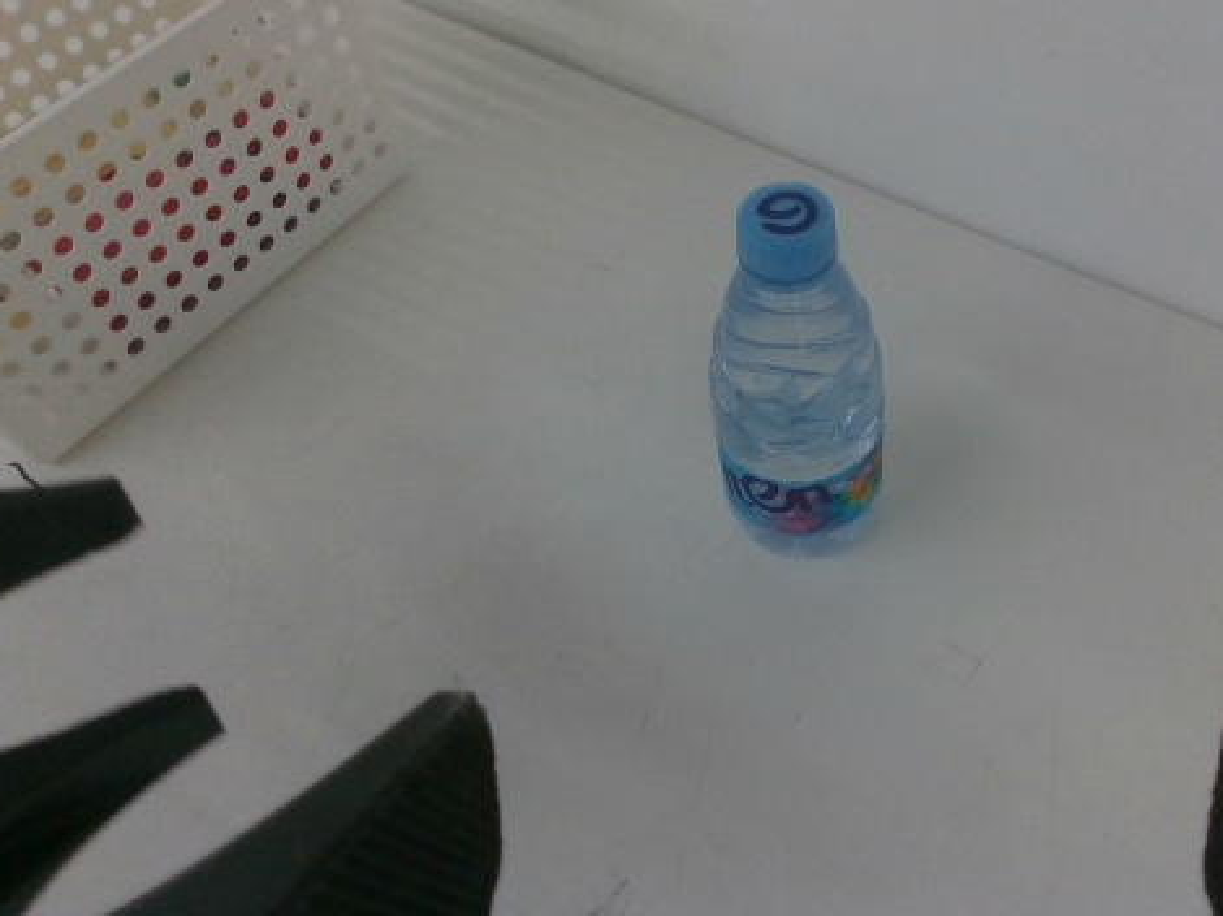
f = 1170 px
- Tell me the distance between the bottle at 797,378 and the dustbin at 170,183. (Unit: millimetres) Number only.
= 292
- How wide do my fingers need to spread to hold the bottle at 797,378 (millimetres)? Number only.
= 60
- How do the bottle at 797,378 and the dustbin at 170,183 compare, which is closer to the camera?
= bottle
